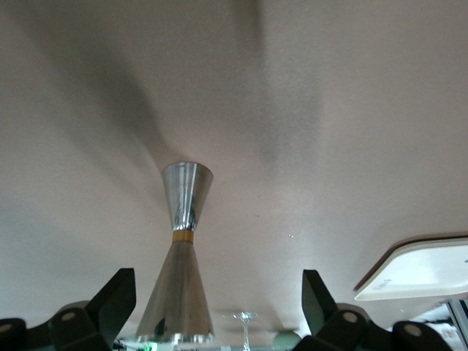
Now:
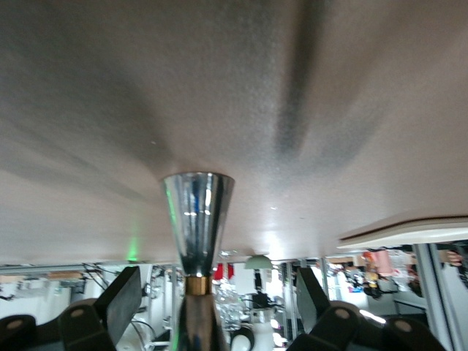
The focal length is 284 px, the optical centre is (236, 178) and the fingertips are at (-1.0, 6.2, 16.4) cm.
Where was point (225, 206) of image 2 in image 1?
[206, 192]
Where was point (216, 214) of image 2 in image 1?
[198, 194]
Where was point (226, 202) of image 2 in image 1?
[207, 189]
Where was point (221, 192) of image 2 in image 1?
[203, 179]
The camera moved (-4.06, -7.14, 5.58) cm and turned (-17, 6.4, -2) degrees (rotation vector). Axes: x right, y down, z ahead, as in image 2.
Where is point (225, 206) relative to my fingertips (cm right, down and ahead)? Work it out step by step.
Same point in image 1: (206, 192)
Lens distortion: small
With the camera's turn undone = (206, 192) rotated by (17, -6.4, 2) degrees = (173, 104)
Parallax in y = 104 - 206 = -102 px
Pixels from centre = 104 - 178 = -74 px
Depth = (focal length * move down - pixels from centre * move ahead) / parallax = (284 * (-7.14) - (-74) * 5.58) / (-102) = (-2027.76 - (-412.92)) / (-102) = -1614.84 / (-102) = 15.8 cm
Right of the camera = (x - centre x) * depth / focal length = (225 - 236) * 15.8 / 284 = -0.6 cm
Down from the camera = (y - centre y) * depth / focal length = (206 - 178) * 15.8 / 284 = 1.6 cm
Offset = (right, down, depth) - fingertips = (-0.6, 1.6, 15.8) - (-1.0, 6.2, 16.4) = (0.4, -4.6, -0.6) cm
Between the fingers? no
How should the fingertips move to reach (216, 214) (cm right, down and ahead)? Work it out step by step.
Same point in image 1: (198, 194)
Lens distortion: small
With the camera's turn undone = (198, 194) rotated by (17, -6.4, 2) degrees = (164, 106)
Parallax in y = 106 - 214 = -108 px
Pixels from centre = 106 - 178 = -72 px
Depth = (focal length * move down - pixels from centre * move ahead) / parallax = (284 * (-7.14) - (-72) * 5.58) / (-108) = (-2027.76 - (-401.76)) / (-108) = -1626 / (-108) = 15.1 cm
Right of the camera = (x - centre x) * depth / focal length = (216 - 236) * 15.1 / 284 = -1.1 cm
Down from the camera = (y - centre y) * depth / focal length = (214 - 178) * 15.1 / 284 = 1.9 cm
Offset = (right, down, depth) - fingertips = (-1.1, 1.9, 15.1) - (-1.0, 6.2, 16.4) = (-0.1, -4.3, -1.3) cm
Between the fingers? no
